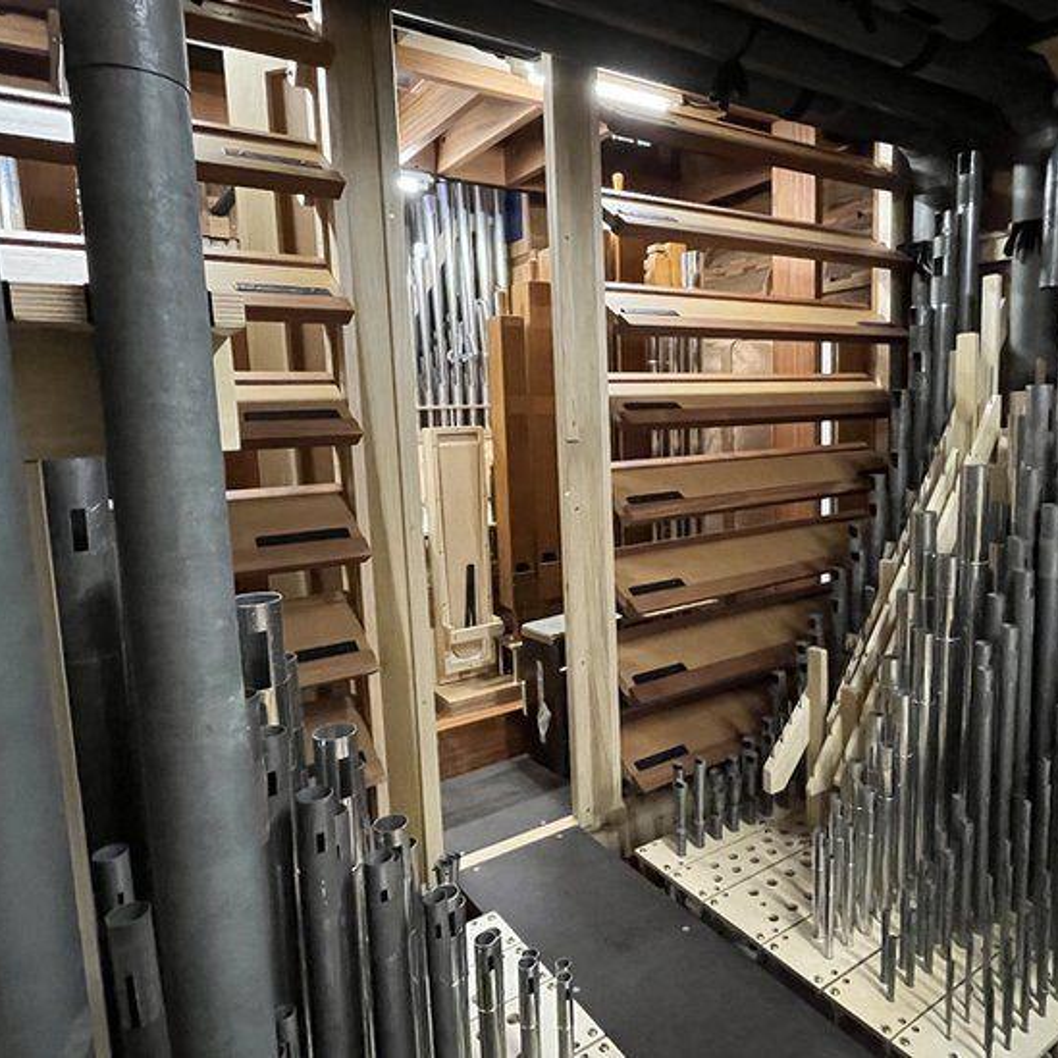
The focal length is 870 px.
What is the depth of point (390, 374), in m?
1.775
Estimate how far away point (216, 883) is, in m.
0.936
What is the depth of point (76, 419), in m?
0.968
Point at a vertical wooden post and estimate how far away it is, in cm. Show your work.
Position in the image: (584, 438)
Opposite edges: (567, 62), (602, 825)
Size in pixels = sqrt((602 - 567)**2 + (825 - 62)**2) = 764 px
Actual size ~ 184.1 cm
Distance from the camera = focal length * actual size / size in pixels = 870 * 184.1 / 764 = 209.6 cm
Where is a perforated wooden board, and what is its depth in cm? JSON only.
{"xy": [852, 968], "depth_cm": 175.2}
